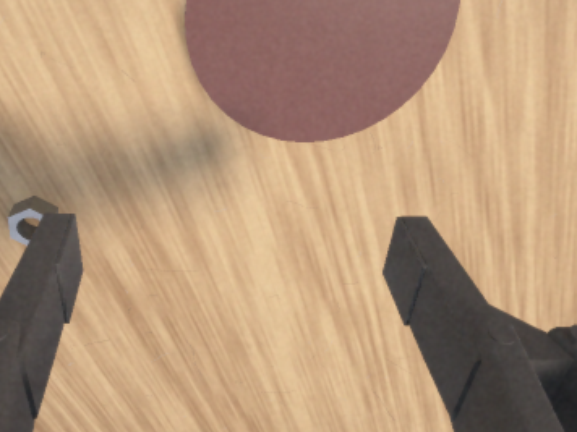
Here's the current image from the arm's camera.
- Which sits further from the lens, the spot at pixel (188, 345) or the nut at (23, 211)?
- That would be the spot at pixel (188, 345).
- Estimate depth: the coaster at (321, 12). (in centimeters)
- It's roughly 19.2 cm from the lens.
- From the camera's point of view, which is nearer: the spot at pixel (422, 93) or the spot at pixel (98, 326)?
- It's the spot at pixel (422, 93).
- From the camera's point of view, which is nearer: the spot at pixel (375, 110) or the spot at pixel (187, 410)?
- Should be the spot at pixel (375, 110).
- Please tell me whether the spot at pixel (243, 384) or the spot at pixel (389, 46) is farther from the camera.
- I'd go with the spot at pixel (243, 384).
